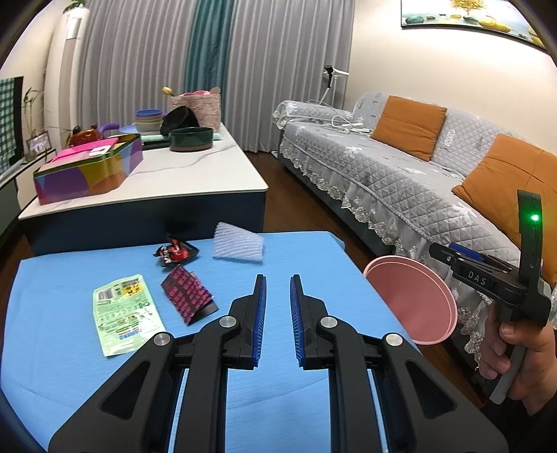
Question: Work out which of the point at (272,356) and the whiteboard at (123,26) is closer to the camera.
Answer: Not in frame.

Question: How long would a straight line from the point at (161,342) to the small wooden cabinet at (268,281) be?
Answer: No small wooden cabinet in this image.

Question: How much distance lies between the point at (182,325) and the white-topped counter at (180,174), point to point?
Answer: About 29.6cm.

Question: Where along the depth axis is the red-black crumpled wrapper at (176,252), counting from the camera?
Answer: About 32.2cm.

